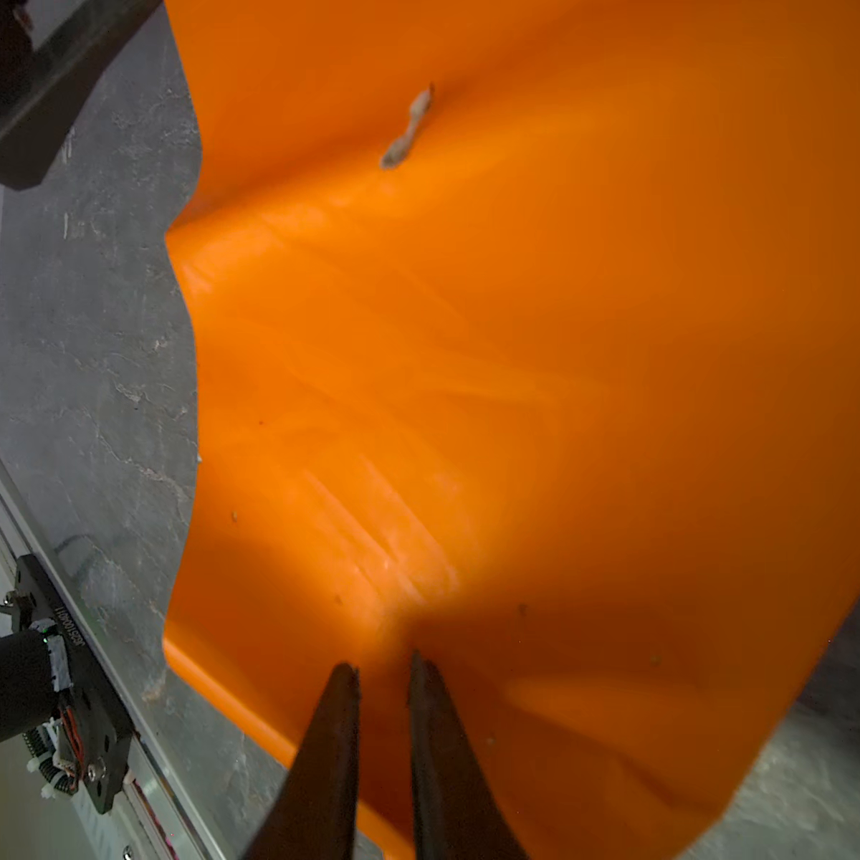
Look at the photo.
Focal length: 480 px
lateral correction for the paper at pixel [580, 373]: Right by 1.3in.
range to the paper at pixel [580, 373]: 3.1in.
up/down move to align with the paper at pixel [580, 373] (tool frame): Up by 2.3in.
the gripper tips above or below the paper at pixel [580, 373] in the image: Below.
